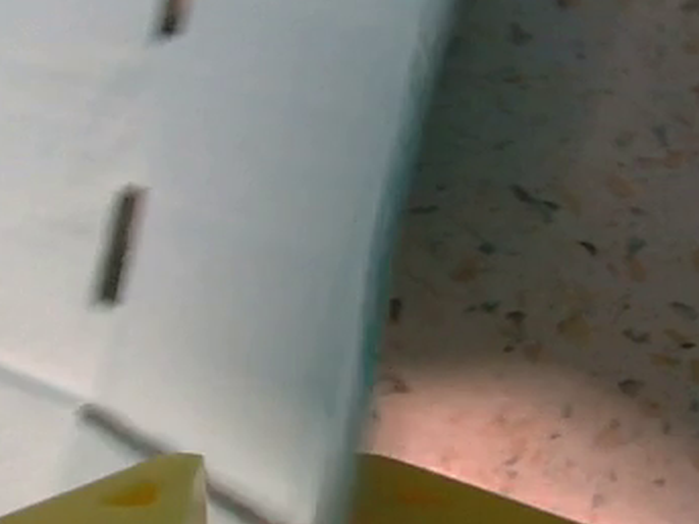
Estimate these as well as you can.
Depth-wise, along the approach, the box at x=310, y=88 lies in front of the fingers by 4 centimeters.
